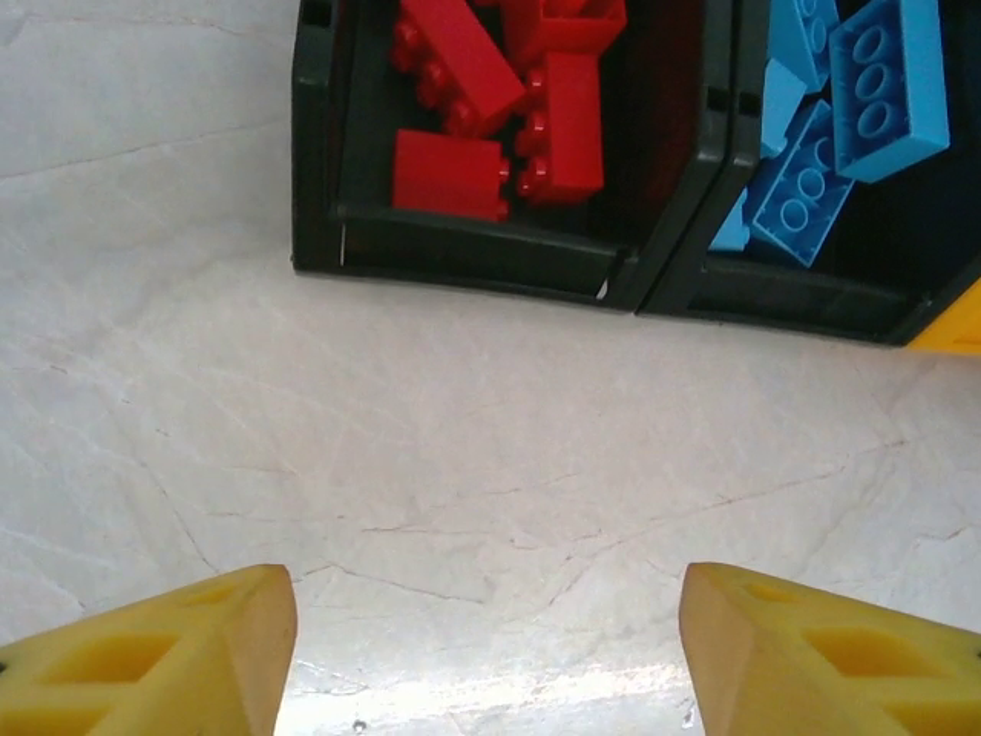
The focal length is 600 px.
What is the full left/right, up/down, forward/back move of the jaws toward the red lego at (468, 80)?
1. 0.00m left, then 0.07m down, then 0.16m forward
2. 0.00m left, then 0.07m up, then 0.16m forward
Answer: 2
Fingertips: closer than 0.2m to the blue brick at (886, 52)?
1. Yes
2. No
Answer: 2
